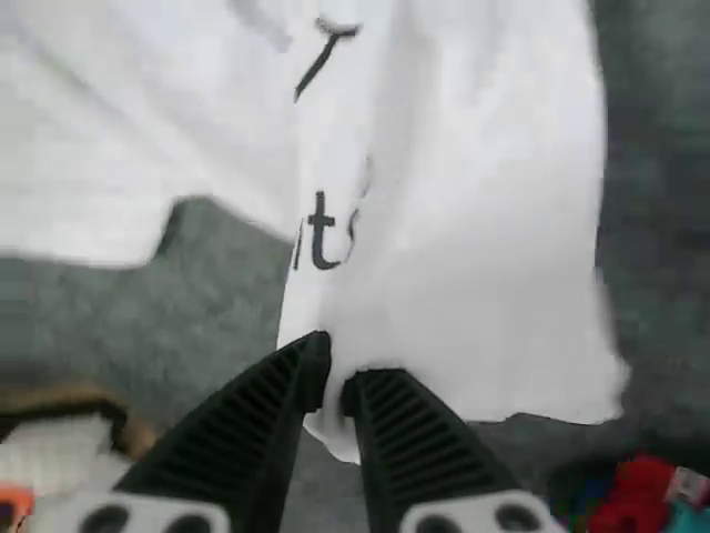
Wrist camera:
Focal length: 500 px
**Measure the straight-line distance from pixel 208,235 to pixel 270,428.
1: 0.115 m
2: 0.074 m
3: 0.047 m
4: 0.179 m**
1

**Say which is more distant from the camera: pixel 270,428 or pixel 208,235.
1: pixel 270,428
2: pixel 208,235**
2

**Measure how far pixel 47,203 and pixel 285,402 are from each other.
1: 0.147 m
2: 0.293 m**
1

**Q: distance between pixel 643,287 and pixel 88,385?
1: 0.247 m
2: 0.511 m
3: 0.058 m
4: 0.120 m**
1

